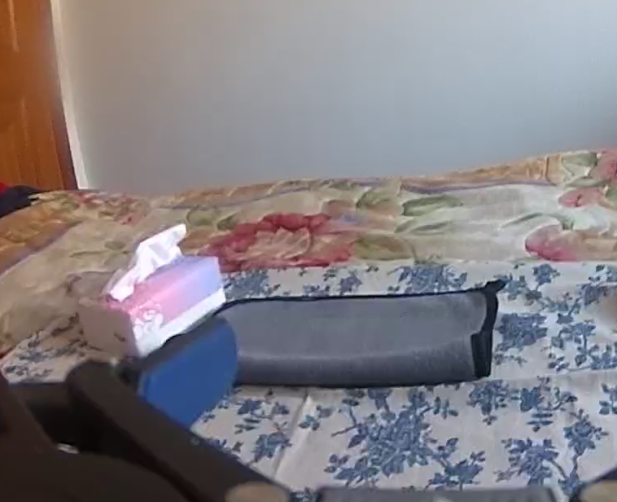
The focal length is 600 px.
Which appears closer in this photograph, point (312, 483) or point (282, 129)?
point (312, 483)

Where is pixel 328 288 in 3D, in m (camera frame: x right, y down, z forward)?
(0.023, 0.043, 0.704)

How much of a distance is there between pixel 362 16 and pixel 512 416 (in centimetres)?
156.1

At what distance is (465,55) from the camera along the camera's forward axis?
5.520 feet

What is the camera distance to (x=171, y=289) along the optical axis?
2.065 ft

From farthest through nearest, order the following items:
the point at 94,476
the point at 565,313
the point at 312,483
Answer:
the point at 565,313, the point at 312,483, the point at 94,476

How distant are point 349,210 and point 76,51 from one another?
1.567 m

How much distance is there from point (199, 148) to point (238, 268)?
4.175 ft

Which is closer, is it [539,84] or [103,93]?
[539,84]

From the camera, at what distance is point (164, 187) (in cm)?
215.9

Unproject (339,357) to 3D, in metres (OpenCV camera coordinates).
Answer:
(0.024, 0.089, 0.503)

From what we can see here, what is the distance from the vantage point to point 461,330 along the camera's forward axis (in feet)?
1.743

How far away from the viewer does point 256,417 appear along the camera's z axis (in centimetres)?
46.8

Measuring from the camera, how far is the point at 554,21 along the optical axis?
1564 millimetres

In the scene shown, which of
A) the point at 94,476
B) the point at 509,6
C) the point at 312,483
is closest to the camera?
the point at 94,476

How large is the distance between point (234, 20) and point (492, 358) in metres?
1.646

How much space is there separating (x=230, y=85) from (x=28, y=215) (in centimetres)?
100.6

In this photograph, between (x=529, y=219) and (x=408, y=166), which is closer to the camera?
(x=529, y=219)

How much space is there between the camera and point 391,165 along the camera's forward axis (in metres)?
1.876

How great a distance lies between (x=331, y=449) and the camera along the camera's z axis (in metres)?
0.416

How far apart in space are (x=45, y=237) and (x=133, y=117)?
1168mm

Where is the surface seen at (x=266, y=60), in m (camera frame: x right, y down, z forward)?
(-0.148, -0.601, 1.874)

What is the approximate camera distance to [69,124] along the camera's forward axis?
215.6 cm
